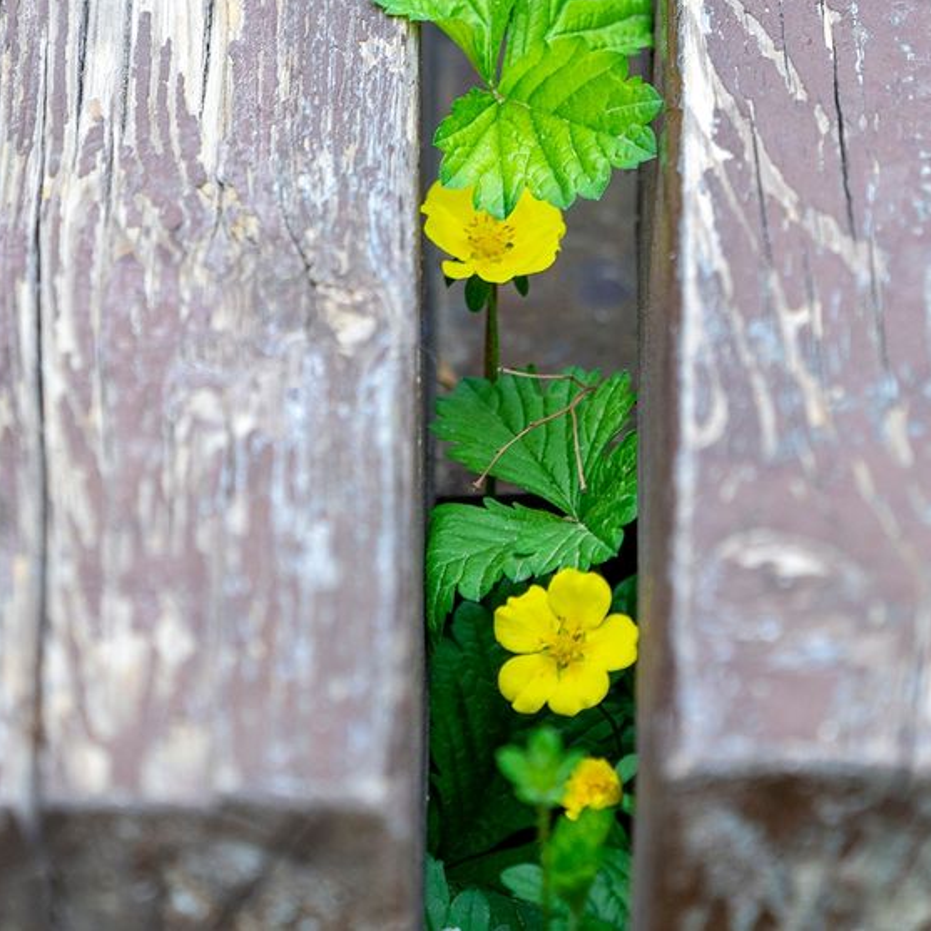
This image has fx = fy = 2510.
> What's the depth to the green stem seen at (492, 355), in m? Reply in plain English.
In camera coordinates, the green stem seen at (492, 355) has a depth of 0.339 meters.
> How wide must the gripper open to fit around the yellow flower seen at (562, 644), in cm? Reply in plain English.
The breadth of the yellow flower seen at (562, 644) is about 1.9 centimeters.
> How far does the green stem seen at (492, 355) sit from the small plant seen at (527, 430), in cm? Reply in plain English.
The distance from the small plant seen at (527, 430) to the green stem seen at (492, 355) is 1.4 centimeters.
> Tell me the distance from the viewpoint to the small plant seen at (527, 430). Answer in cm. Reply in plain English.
The depth of the small plant seen at (527, 430) is 33.0 centimeters.
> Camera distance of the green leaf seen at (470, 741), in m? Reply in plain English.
From the lens, the green leaf seen at (470, 741) is about 0.324 meters away.
